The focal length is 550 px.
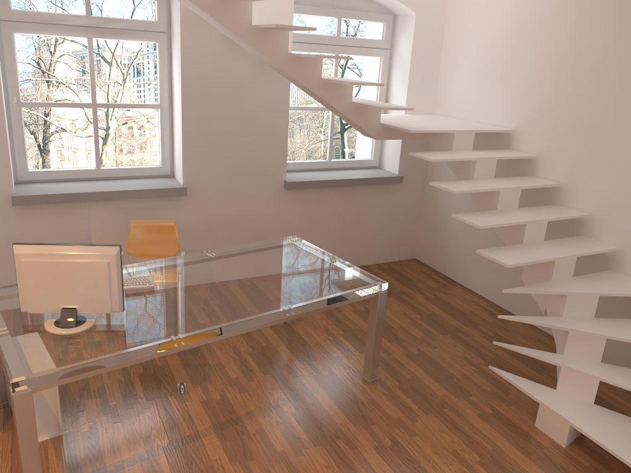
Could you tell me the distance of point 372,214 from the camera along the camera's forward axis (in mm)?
5827

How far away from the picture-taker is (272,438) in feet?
10.5

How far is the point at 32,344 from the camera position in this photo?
8.65 feet

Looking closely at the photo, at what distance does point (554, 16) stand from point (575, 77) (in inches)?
21.7

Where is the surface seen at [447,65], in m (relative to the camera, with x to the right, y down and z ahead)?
(1.33, -1.73, 5.54)

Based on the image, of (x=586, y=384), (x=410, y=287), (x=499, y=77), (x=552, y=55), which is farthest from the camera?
(x=410, y=287)

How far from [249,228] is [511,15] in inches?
119

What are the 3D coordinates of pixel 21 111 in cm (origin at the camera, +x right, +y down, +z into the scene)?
(-234, -100, 435)

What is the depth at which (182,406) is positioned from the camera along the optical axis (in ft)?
11.3

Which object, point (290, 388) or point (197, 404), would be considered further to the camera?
point (290, 388)

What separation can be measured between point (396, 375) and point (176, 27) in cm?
326

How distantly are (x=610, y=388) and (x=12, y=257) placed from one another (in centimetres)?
465

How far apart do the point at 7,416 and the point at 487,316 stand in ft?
12.5

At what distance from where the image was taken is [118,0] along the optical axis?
5975mm

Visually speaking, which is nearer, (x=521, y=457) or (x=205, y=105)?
(x=521, y=457)

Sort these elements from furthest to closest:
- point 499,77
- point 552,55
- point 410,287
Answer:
point 410,287 → point 499,77 → point 552,55

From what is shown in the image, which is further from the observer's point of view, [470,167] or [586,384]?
[470,167]

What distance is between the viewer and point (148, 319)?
294 centimetres

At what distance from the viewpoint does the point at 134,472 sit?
290 centimetres

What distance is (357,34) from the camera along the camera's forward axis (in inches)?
291

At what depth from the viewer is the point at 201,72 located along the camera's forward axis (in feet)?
15.0

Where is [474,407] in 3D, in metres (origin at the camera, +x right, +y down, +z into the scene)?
(1.05, 1.14, 3.63)

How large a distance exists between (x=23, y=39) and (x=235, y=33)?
3.09 metres
